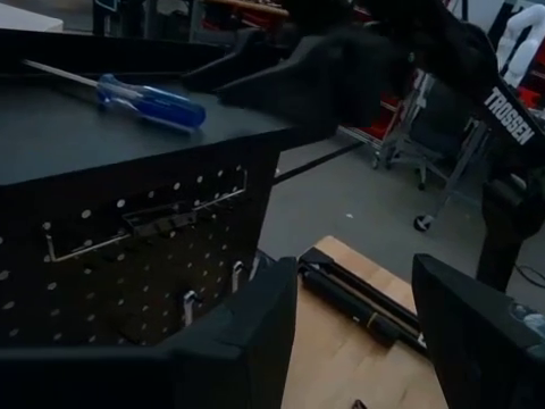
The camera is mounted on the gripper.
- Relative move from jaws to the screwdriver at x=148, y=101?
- left: 0.165 m; up: 0.033 m; forward: 0.244 m
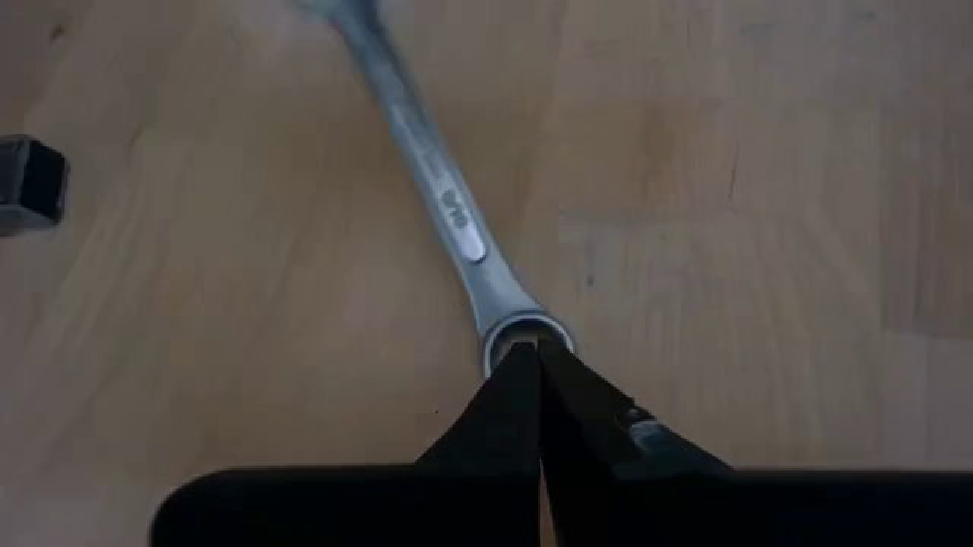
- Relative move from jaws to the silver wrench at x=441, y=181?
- left: 0.024 m; up: 0.034 m; forward: 0.042 m
